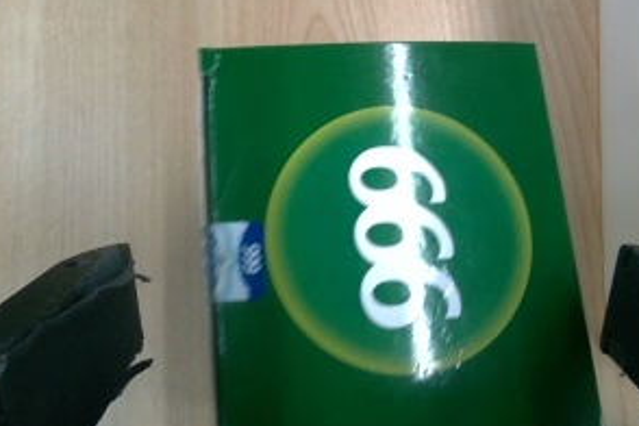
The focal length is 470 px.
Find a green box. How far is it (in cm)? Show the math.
Pixel: (401, 337)
Endpoints: (212, 265), (570, 246)
Size in the image = √((570 - 212)² + (265 - 246)²) = 359 px
True size ≈ 7.3 cm
Depth = focal length · true size / size in the image = 470 · 7.3 / 359 = 9.6 cm
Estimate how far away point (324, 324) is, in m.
0.090
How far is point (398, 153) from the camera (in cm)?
9.8
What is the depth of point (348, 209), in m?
0.095
